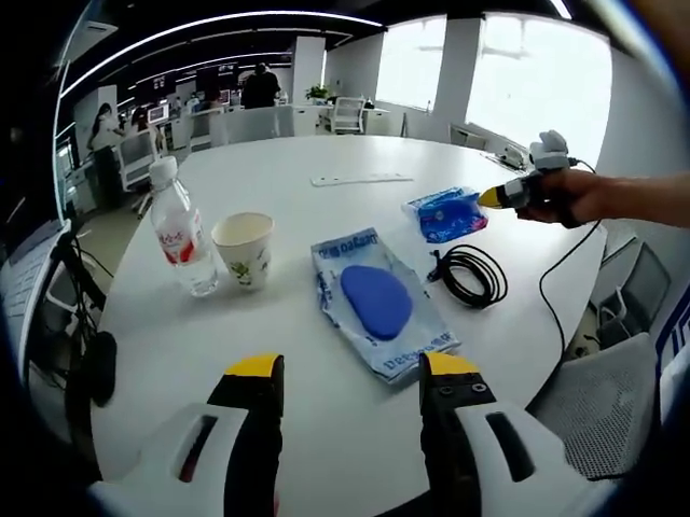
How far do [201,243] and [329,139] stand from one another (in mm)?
895

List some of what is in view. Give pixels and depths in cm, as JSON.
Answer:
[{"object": "red label", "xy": [181, 228], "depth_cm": 18.2}, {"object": "round white table", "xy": [323, 355], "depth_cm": 21.6}]

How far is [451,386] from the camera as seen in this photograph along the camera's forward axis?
76 mm

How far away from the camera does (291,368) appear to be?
0.656ft

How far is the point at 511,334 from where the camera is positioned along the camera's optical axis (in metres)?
0.24

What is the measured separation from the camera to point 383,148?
88.9cm

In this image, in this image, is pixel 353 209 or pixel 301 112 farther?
pixel 301 112

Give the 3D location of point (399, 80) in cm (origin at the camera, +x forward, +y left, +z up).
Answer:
(313.0, -84.9, 316.4)

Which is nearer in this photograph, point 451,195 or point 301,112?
point 451,195

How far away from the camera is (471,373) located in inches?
3.22

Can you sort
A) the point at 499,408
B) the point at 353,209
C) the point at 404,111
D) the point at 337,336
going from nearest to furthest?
the point at 499,408 < the point at 337,336 < the point at 353,209 < the point at 404,111

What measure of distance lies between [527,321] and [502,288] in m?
0.07

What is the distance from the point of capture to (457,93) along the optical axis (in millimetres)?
2211

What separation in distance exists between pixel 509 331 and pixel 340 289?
24.4 centimetres

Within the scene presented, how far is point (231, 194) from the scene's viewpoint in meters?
0.46

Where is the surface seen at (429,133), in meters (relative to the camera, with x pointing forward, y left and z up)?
(2.916, -1.160, 1.846)

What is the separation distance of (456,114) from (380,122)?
124.8 centimetres

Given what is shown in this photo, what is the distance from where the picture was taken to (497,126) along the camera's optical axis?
6.458 ft
